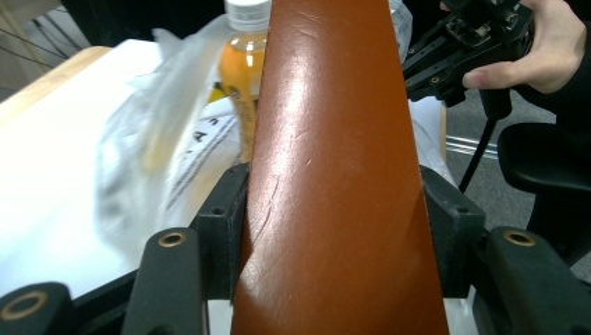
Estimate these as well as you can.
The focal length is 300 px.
- What's the camera's distance to the brown box at (335, 173)?
[A] 5.4 inches
[B] 2.3 inches
[C] 3.5 inches
[D] 8.3 inches
- [C]
- How far from the camera would you say pixel (52, 31) is?
[A] 15.9 inches
[B] 29.7 inches
[C] 55.3 inches
- [C]
- What distance is pixel (230, 278) from the camera at?
[A] 6.3 inches
[B] 3.0 inches
- [B]
